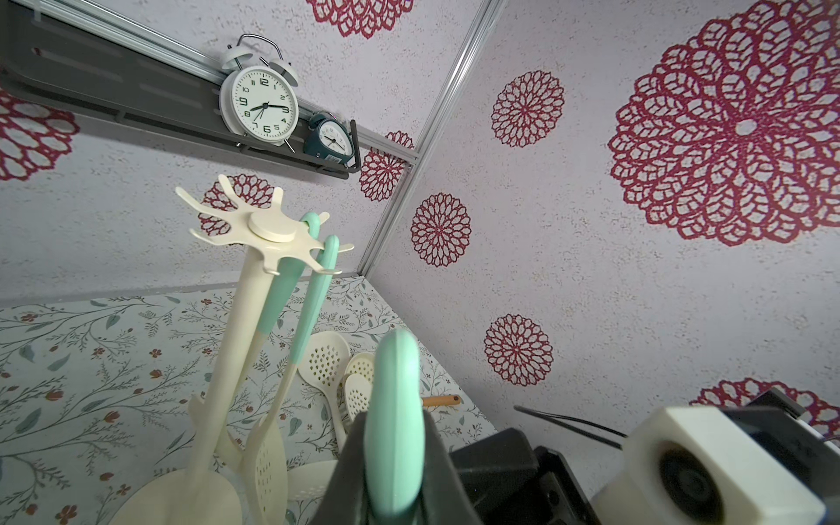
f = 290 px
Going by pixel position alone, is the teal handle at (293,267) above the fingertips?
Yes.
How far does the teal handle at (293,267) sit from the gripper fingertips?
About 12.9 cm from the teal handle at (293,267).
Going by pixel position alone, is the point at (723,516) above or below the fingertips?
In the shot, the point at (723,516) is below the fingertips.
